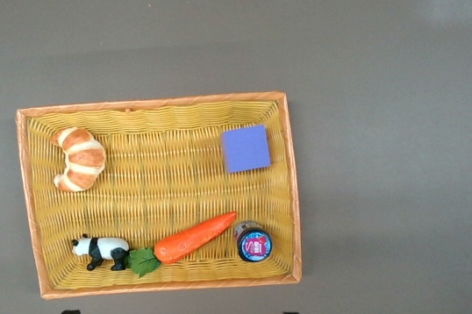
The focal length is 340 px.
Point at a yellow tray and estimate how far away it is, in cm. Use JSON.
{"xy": [166, 191], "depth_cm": 55.3}
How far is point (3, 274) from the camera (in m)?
0.566
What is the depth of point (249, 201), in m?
0.553
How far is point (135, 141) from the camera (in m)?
0.547
